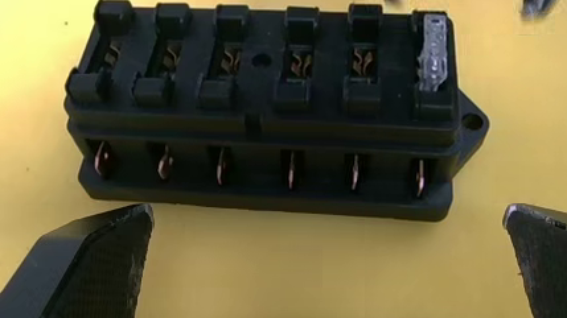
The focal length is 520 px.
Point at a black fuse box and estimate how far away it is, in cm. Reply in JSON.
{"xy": [296, 108], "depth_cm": 12.3}
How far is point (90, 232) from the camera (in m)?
0.078
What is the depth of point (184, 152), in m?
0.138
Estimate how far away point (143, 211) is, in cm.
10.2
